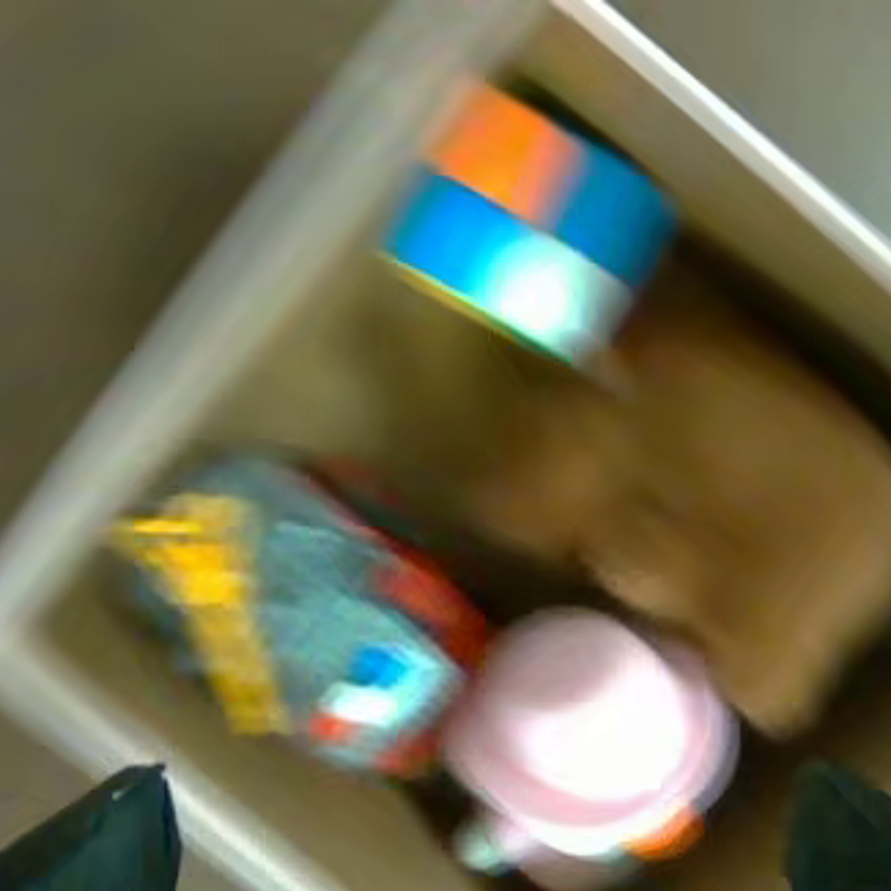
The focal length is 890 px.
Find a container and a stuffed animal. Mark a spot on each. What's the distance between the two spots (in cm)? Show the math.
Container: pixel (305, 357), depth ≈ 28.7 cm
Stuffed animal: pixel (700, 478), depth ≈ 21.3 cm
Difference in the image plane ≈ 11.7 cm
Depth difference = 28.7 − 21.3 = 7.4 cm
Distance = √(difference in the image plane² + depth difference²) = √(11.7² + 7.4²) = 13.8 cm
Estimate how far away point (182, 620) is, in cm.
22.1
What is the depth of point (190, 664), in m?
0.223
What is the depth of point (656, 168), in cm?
21.9
